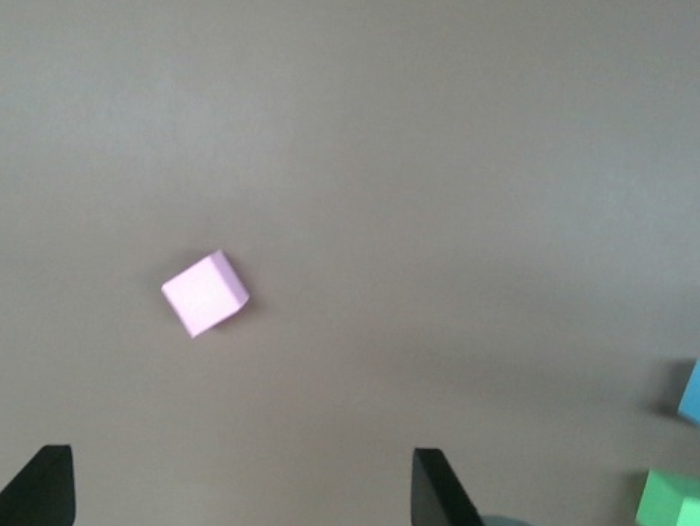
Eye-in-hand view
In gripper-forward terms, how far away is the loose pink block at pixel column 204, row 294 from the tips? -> Estimated 420 mm.
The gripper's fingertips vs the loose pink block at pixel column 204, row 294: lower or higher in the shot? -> In the shot, the gripper's fingertips appear lower than the loose pink block at pixel column 204, row 294.
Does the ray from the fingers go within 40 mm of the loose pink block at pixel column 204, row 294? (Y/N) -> N
